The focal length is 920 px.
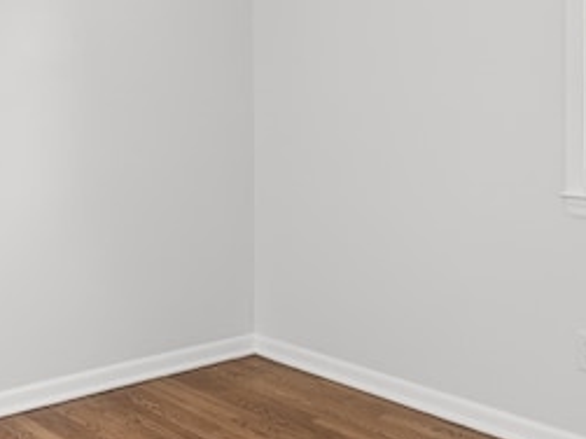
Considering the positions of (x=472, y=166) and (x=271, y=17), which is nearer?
(x=472, y=166)

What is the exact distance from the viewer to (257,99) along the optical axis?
14.8 ft

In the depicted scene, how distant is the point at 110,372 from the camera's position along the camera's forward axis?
4.03 m

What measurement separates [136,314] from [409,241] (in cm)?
124

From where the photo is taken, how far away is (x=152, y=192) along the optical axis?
4.14 metres

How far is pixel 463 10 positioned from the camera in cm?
364

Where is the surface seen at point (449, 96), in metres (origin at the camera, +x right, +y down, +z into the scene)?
(0.61, -0.49, 3.73)

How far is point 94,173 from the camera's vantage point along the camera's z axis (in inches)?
153

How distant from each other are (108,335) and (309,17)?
1700 millimetres

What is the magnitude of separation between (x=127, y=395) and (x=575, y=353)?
5.84 ft

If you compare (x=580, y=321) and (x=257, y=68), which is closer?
(x=580, y=321)

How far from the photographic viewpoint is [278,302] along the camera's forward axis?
453 cm

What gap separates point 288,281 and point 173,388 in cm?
78

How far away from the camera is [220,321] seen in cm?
451

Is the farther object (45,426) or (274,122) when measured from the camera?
(274,122)

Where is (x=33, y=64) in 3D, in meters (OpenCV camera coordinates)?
(-1.06, -0.63, 3.62)

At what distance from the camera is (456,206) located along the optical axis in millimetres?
3763

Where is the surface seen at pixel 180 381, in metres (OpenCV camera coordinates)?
(-0.51, 0.72, 4.17)

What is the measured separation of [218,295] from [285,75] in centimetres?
111

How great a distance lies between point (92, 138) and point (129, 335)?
91cm

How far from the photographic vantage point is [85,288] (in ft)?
12.9
